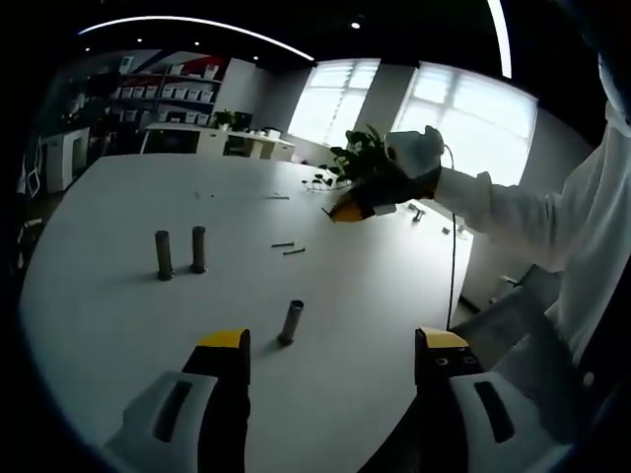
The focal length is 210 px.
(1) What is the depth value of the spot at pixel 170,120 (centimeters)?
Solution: 312.7 centimeters
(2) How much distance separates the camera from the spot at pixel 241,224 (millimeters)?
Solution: 410 millimeters
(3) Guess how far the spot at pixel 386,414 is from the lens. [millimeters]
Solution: 161 millimeters
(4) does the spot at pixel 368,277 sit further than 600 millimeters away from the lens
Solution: no
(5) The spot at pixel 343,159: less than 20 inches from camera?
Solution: no
